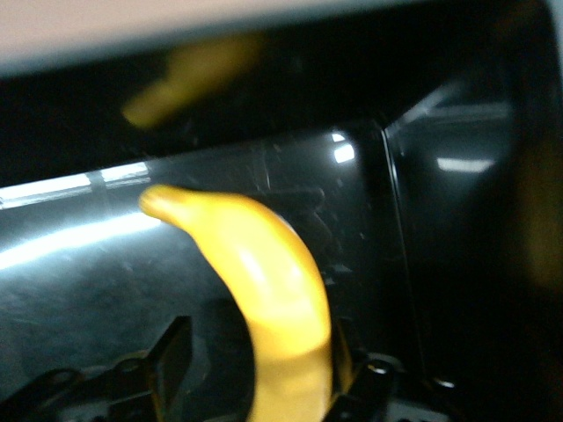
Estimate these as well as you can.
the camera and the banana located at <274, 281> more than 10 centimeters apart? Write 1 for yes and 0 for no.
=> 1
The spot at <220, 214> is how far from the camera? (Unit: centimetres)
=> 14.1
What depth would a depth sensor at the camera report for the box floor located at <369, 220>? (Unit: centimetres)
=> 17.3
